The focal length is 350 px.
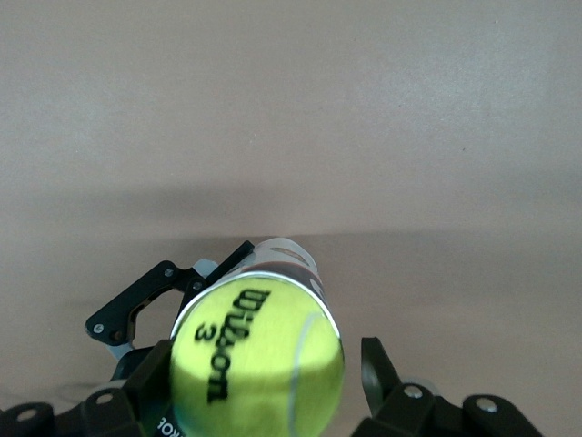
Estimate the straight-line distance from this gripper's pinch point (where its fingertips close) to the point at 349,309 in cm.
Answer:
21.0

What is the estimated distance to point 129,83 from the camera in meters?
0.33

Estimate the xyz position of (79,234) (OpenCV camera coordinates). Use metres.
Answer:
(-0.220, 0.015, 0.360)

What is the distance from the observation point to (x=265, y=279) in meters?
0.15

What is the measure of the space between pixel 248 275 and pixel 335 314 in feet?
0.74

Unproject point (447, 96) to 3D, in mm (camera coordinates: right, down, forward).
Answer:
(138, -110, 313)

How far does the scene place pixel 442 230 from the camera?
337 millimetres

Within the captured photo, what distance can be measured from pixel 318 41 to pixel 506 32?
16.1cm

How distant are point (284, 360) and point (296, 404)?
0.02m

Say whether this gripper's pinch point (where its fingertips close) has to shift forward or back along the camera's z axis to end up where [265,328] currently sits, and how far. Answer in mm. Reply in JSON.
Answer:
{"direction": "back", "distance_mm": 34}

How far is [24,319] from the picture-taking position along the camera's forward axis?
384 mm

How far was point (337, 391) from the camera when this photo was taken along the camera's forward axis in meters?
0.14

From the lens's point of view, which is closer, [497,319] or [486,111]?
[486,111]

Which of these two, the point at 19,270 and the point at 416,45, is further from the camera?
the point at 19,270

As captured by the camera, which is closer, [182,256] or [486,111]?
[486,111]

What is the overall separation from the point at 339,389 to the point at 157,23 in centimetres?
33.2

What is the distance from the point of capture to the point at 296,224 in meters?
0.34

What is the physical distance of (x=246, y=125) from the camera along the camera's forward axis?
1.077 feet

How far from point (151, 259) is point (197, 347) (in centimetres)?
25.8

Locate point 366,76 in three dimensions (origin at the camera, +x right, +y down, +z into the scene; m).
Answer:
(0.065, -0.129, 0.313)

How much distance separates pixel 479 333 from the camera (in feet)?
1.17

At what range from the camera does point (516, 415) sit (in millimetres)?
95

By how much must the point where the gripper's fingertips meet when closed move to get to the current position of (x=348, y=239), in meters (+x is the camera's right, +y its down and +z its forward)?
(0.065, -0.040, 0.181)

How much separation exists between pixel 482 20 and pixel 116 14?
1.058ft

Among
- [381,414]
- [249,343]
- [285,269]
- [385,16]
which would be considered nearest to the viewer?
[381,414]

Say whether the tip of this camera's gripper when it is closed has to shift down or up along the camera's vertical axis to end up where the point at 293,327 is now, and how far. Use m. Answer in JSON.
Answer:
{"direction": "up", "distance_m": 0.020}

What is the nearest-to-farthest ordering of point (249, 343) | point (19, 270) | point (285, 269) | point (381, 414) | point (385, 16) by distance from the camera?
1. point (381, 414)
2. point (249, 343)
3. point (285, 269)
4. point (385, 16)
5. point (19, 270)
